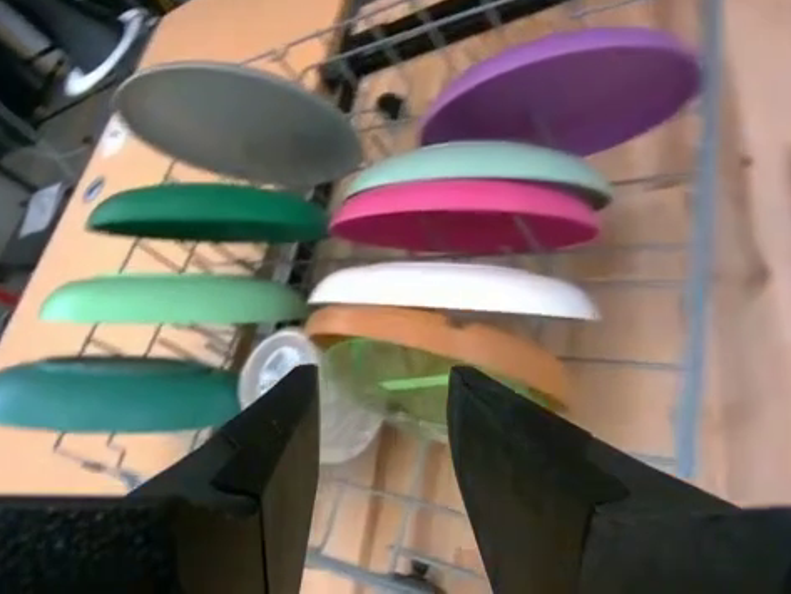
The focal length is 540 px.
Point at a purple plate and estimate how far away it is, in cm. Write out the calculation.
Location: (576, 91)
Opposite edges: (442, 92), (696, 92)
Apparent size = 696 − 442 = 254 px
Real size ≈ 16.9 cm
Depth = focal length × real size ÷ apparent size = 540 × 16.9 ÷ 254 = 35.9 cm
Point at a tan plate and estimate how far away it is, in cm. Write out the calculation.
Location: (502, 353)
Opposite edges: (313, 313), (566, 378)
Apparent size = √((566 − 313)² + (378 − 313)²) = 261 px
Real size ≈ 15.6 cm
Depth = focal length × real size ÷ apparent size = 540 × 15.6 ÷ 261 = 32.3 cm
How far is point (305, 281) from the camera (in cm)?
67.1
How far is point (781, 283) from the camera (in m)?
0.39
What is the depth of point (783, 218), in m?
0.41
